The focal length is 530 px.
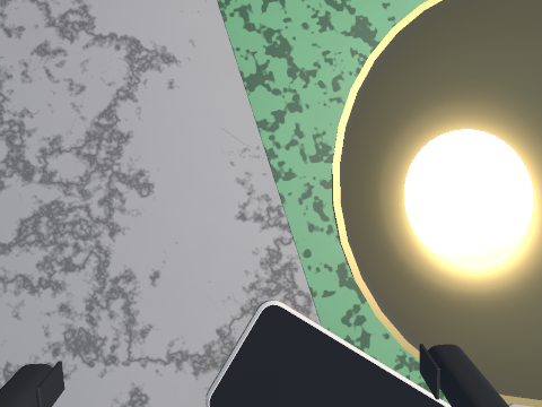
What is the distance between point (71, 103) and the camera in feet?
0.926

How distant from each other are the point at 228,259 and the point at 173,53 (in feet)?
0.383

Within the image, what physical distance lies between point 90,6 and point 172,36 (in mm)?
46

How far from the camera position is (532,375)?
0.790ft

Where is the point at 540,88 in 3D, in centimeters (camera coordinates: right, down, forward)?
(14.8, -6.3, 28.6)

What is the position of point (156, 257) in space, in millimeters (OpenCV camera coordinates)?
(-61, 29, 281)

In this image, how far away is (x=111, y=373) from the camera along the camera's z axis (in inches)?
10.82

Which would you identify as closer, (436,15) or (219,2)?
(436,15)

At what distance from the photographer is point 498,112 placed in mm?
297

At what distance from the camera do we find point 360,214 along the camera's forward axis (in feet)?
0.878

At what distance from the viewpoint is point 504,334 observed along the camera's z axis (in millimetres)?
268

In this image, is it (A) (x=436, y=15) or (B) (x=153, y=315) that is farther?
(B) (x=153, y=315)

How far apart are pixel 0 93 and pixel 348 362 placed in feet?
0.760

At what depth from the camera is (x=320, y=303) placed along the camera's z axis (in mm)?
287

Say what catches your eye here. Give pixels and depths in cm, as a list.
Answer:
- bowl [501, 191]: 29.8 cm

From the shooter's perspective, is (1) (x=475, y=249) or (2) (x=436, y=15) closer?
(2) (x=436, y=15)

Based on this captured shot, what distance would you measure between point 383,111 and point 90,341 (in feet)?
0.635

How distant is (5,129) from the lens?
278 mm
